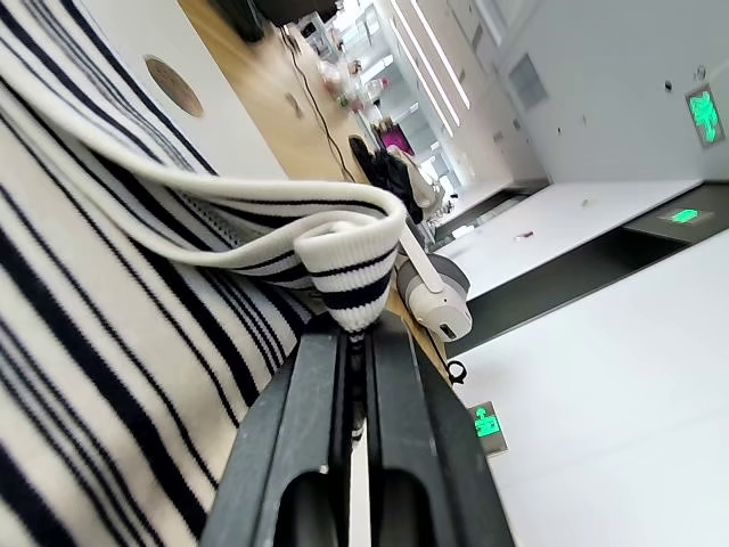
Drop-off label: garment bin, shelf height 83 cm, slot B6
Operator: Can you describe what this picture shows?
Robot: A dark gripper pinches a fold of a cream garment with dark stripes, in a tilted view of a bright white room with green lit signs on the wall and a white and grey device nearby.
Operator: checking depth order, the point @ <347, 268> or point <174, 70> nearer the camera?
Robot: Of the point @ <347, 268> and point <174, 70>, the lower depth value goes to the point @ <347, 268>.
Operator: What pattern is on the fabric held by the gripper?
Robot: Dark stripes on cream
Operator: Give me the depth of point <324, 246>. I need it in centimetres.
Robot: From where the picture was taken, point <324, 246> is about 7.0 cm away.
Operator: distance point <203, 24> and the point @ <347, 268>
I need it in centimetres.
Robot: The segment joining point <203, 24> and the point @ <347, 268> has a length of 49.8 cm.
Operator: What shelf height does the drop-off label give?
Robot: 83 cm
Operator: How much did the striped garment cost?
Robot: The photo doesn't show what the garment cost, so I can't tell.
